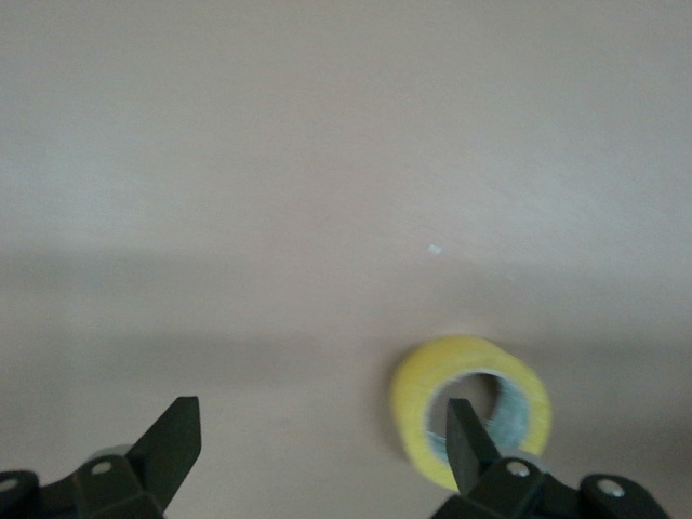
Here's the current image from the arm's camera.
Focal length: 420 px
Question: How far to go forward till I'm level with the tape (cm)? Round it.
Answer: 14 centimeters

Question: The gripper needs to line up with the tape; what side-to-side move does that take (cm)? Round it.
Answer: right: 14 centimeters

